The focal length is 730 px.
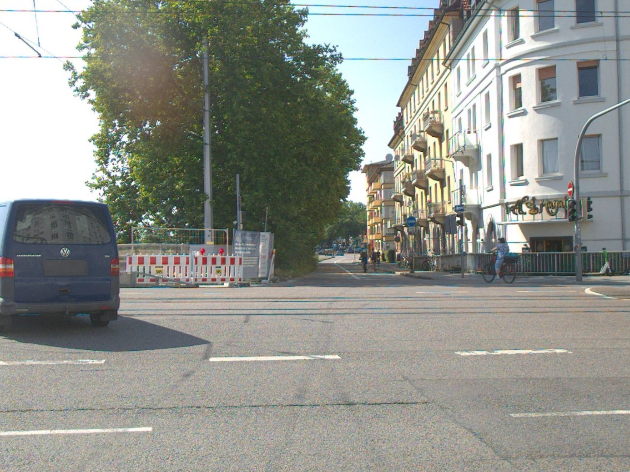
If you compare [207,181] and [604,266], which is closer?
[604,266]

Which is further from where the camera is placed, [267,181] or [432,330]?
[267,181]

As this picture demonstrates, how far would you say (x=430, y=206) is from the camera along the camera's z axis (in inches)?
2379

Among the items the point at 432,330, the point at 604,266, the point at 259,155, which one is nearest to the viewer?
the point at 432,330

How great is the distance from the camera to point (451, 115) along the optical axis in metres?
54.8

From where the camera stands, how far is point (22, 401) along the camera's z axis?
668 centimetres

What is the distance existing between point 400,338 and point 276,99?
2708cm

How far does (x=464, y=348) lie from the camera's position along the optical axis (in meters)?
9.72

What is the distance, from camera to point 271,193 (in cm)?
3373

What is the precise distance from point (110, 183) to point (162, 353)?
3144 centimetres

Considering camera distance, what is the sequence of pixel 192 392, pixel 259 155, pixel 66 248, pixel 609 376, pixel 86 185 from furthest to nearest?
pixel 86 185 → pixel 259 155 → pixel 66 248 → pixel 609 376 → pixel 192 392

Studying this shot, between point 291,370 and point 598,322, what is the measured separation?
6130mm

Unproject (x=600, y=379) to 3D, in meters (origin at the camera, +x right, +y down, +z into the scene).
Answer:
(2.97, 1.42, 7.84)

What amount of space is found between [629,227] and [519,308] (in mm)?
24246

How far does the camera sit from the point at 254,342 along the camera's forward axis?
10062 millimetres

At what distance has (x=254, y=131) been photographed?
3624 centimetres

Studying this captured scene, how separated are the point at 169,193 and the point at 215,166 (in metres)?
2.90

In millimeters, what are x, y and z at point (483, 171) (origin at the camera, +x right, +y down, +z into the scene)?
(10076, -3718, 44485)

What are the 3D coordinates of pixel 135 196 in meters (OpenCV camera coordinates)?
(-9.31, -1.94, 37.60)

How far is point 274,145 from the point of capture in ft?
111

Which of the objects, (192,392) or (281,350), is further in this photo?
(281,350)

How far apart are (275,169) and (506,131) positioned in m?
13.5

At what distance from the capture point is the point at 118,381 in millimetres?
7573
